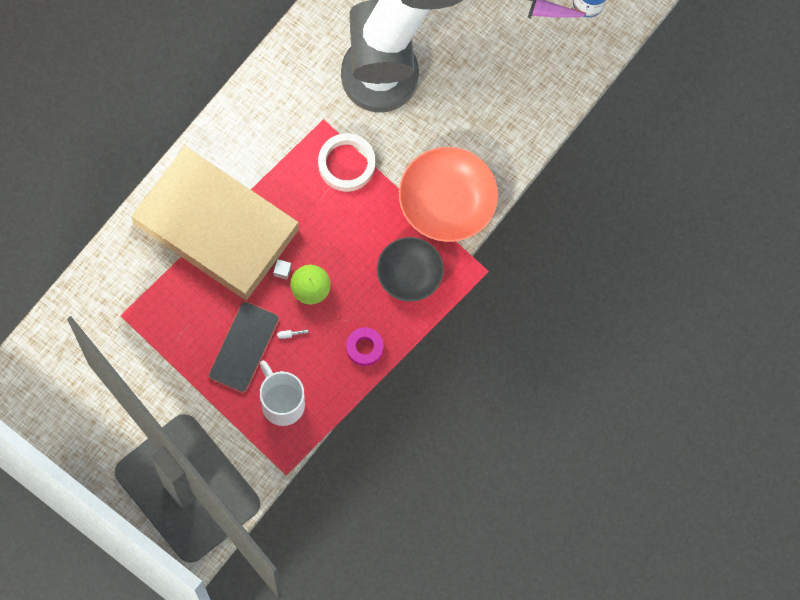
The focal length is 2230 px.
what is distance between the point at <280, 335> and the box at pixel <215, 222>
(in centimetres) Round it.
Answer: 23
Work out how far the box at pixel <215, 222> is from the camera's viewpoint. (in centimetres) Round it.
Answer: 390
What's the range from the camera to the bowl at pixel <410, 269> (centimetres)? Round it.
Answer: 393
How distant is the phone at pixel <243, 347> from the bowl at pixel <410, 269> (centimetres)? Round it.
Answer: 33
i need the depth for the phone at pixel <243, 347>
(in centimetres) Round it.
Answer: 388
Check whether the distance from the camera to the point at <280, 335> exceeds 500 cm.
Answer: No
